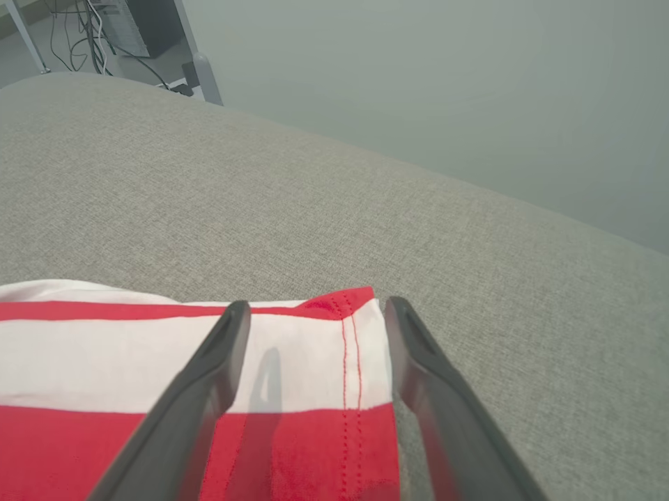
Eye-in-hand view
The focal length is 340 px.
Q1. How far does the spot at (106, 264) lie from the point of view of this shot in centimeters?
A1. 20.2 cm.

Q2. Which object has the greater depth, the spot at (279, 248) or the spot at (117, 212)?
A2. The spot at (117, 212).

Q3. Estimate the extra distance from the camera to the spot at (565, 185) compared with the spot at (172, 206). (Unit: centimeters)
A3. 24.0 cm.

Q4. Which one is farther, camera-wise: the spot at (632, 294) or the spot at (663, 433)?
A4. The spot at (632, 294).

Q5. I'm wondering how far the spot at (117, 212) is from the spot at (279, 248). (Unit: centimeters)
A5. 12.8 cm.

